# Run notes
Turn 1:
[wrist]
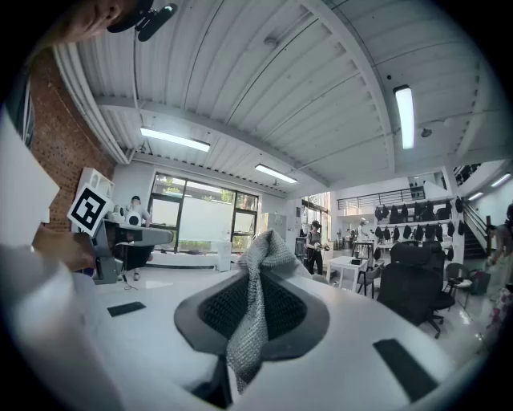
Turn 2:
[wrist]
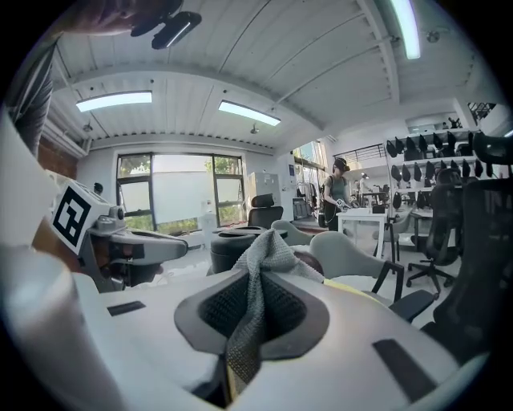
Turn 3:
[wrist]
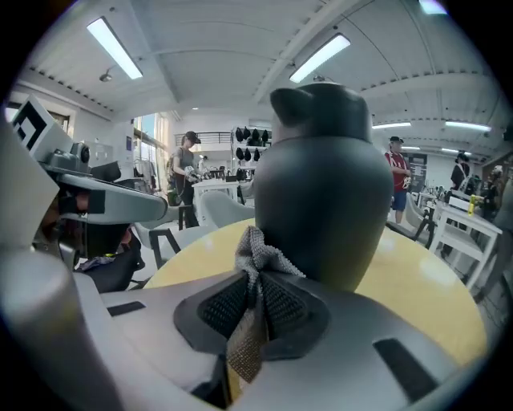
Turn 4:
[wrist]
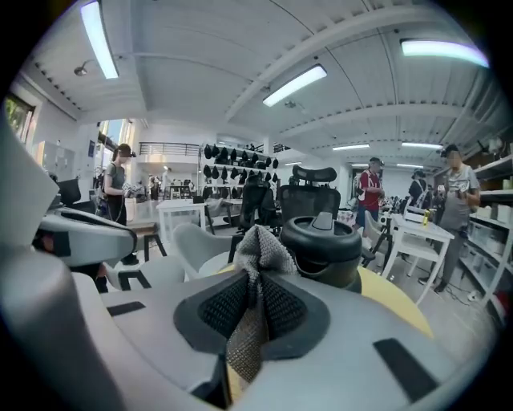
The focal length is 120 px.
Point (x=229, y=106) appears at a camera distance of 7.7 ft.
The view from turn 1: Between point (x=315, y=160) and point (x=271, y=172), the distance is 3.5 ft.
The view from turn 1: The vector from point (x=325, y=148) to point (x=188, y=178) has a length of 11.9 ft.
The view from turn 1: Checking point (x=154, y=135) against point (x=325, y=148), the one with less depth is point (x=154, y=135).
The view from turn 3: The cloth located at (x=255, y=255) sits 0.3 ft from the camera.
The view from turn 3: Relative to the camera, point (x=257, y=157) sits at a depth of 8.1 ft.
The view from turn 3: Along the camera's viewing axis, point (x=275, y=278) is 0.3 ft out.
